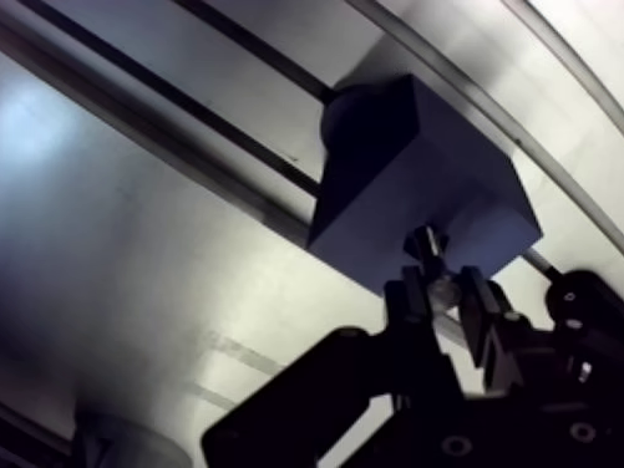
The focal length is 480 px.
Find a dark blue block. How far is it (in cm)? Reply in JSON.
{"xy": [419, 173], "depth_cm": 18.3}
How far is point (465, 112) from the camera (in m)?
0.24
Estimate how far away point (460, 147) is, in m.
0.20
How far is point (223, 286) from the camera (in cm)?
31.0
